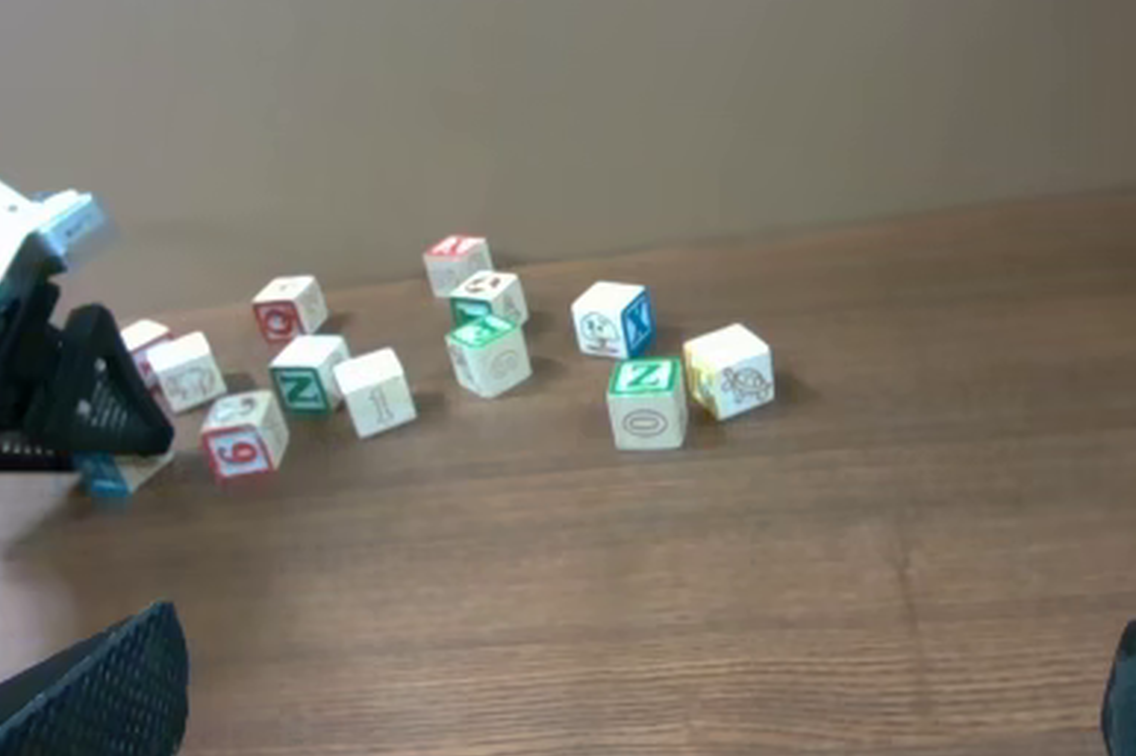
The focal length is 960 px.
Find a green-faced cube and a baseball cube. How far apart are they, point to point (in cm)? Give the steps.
Green-faced cube: at (490, 354), depth ≈ 49.2 cm
Baseball cube: at (613, 322), depth ≈ 50.0 cm
Difference in the image plane ≈ 6.5 cm
Depth difference = 50.0 − 49.2 = 0.8 cm
Distance = √(difference in the image plane² + depth difference²) = √(6.5² + 0.8²) = 6.5 cm
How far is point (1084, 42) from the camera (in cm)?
56.8
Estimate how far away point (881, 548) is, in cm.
35.7
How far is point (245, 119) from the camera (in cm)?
59.8
